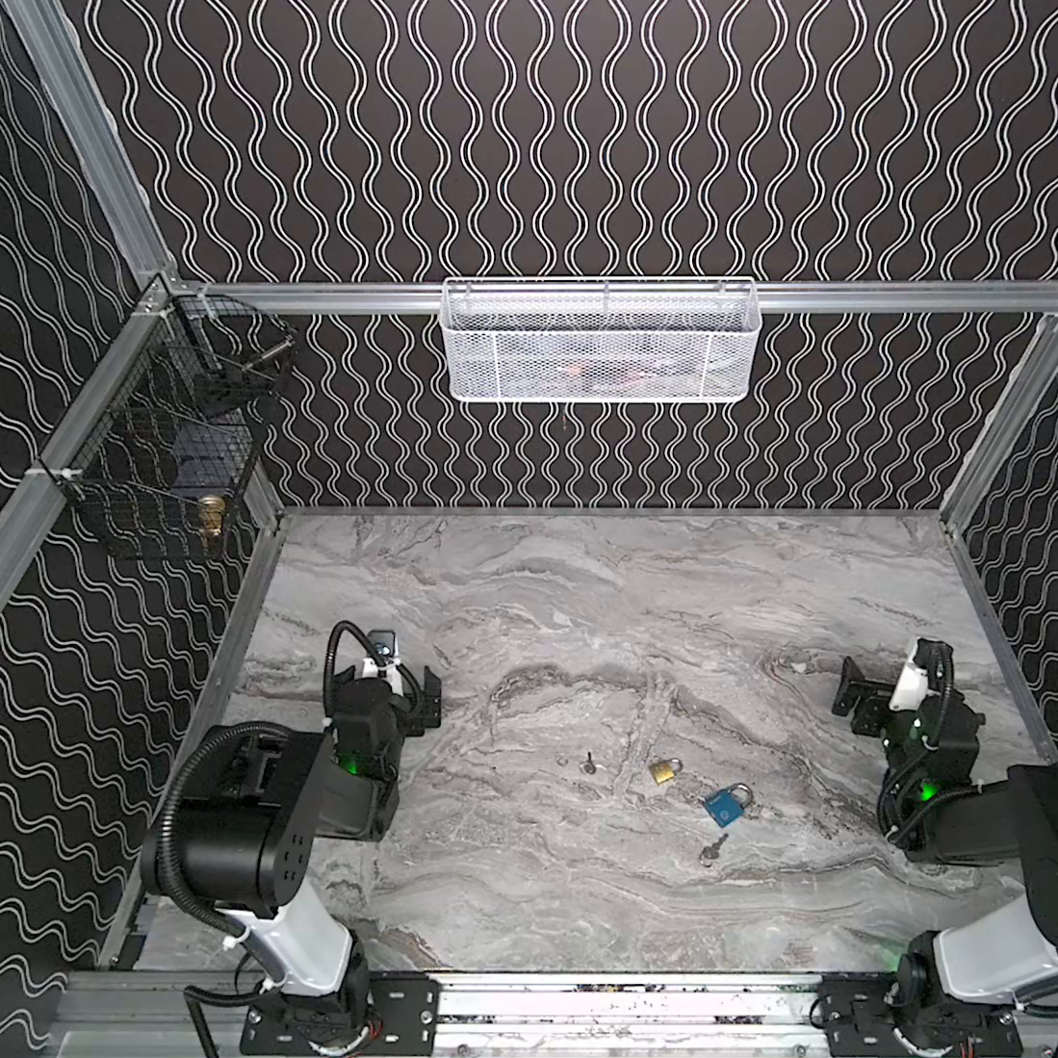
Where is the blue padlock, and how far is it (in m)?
(729, 806), 0.899 m
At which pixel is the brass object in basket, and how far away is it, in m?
(210, 504), 0.826 m
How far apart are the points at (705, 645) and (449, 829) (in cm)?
44.1
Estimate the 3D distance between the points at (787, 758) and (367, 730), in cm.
54.1
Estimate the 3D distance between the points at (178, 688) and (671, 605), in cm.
71.4
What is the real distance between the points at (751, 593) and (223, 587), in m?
0.828
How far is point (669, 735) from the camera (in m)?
0.966
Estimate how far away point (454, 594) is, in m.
1.117
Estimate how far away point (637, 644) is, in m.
1.056
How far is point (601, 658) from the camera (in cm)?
103.7
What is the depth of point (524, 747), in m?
0.954
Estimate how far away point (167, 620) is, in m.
0.962
